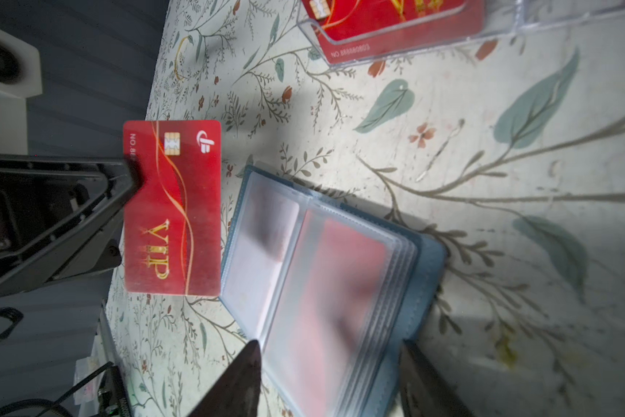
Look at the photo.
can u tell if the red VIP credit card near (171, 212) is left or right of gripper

left

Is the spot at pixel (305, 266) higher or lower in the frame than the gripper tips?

higher

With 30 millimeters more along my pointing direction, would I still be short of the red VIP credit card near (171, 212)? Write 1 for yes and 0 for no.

1

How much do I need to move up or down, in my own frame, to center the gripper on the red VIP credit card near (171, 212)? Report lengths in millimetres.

30 millimeters up

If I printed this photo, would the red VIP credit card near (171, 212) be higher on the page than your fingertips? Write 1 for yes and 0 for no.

1

